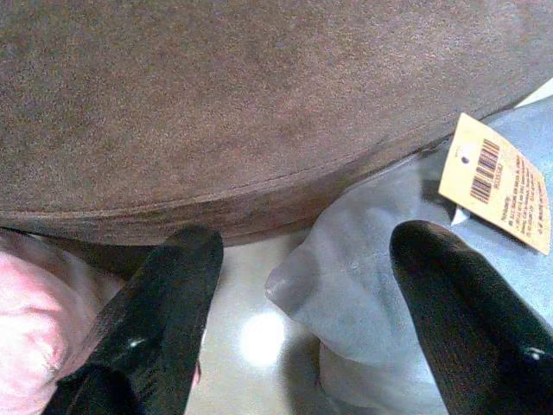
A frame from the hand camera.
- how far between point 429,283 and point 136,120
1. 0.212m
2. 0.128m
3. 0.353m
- 2
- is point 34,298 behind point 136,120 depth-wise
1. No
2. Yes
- 2
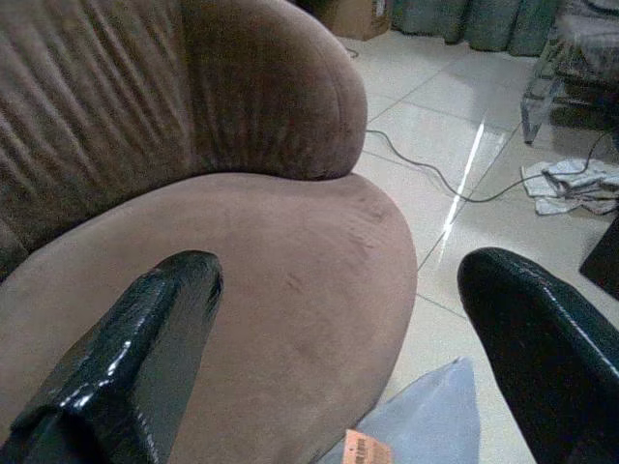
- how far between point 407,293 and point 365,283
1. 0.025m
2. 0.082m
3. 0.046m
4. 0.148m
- 2
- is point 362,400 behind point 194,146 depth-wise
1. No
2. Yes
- 1
